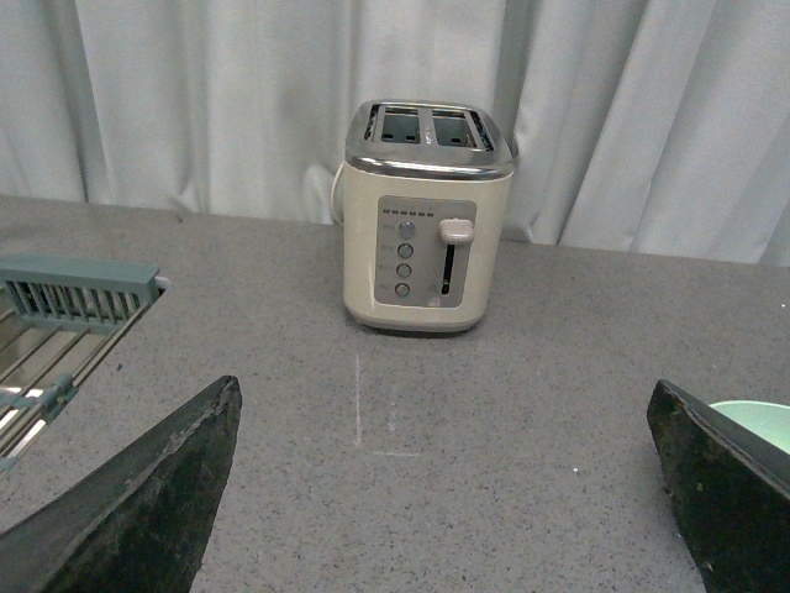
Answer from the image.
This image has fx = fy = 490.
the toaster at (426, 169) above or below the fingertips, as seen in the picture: above
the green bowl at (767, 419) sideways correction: right 27.2 cm
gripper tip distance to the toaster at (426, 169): 33.4 cm
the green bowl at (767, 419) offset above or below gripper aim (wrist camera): down 19.3 cm
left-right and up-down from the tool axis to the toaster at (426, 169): right 1.7 cm / down 4.1 cm
